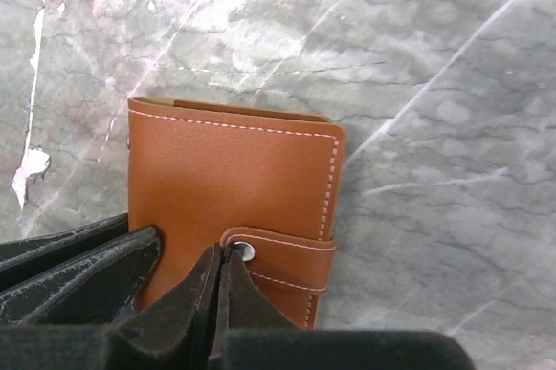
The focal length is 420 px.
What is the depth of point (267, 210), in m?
0.150
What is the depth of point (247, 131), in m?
0.141
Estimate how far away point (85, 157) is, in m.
0.175
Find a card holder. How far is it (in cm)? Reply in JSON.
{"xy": [234, 165], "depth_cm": 14.8}
